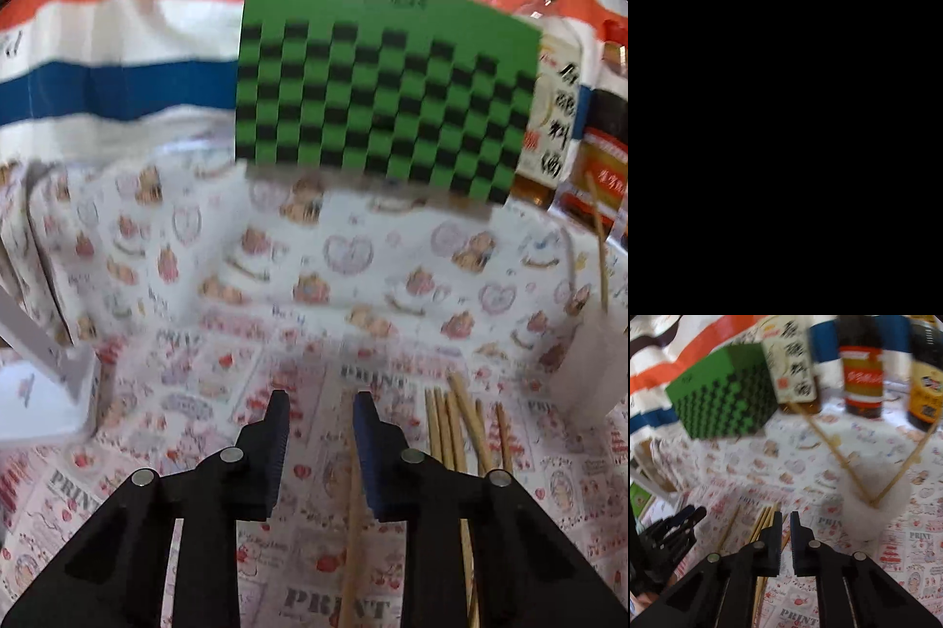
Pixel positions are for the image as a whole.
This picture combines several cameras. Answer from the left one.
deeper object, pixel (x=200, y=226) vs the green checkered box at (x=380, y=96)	pixel (x=200, y=226)
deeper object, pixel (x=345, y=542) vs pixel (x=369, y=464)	pixel (x=345, y=542)
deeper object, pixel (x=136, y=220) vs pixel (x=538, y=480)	pixel (x=136, y=220)
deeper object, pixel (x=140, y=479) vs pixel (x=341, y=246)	pixel (x=341, y=246)
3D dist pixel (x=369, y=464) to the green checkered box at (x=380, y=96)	171 mm
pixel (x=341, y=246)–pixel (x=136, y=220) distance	182 mm
